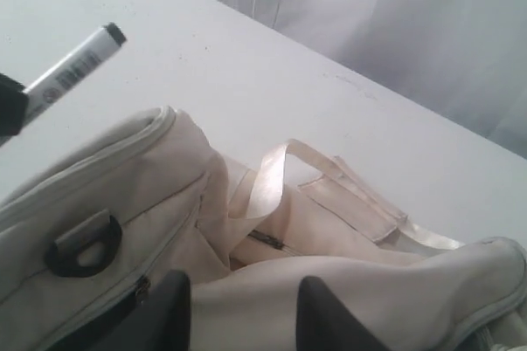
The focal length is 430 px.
**Question:** How far is the zipper slider at (x=143, y=283) from the end of the gripper fingers? (Unit: metres) Number only.
**Answer:** 0.197

